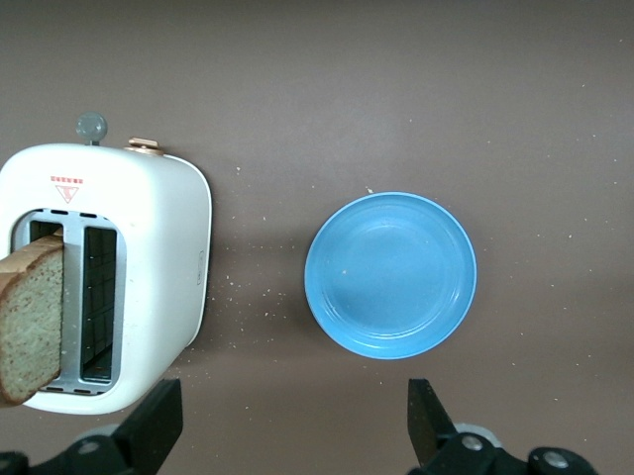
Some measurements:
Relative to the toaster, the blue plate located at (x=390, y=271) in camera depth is farther.
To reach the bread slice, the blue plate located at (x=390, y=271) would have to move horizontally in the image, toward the left.
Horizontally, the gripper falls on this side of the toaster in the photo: right
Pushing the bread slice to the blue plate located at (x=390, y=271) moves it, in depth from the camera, farther
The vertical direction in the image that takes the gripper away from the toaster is down.
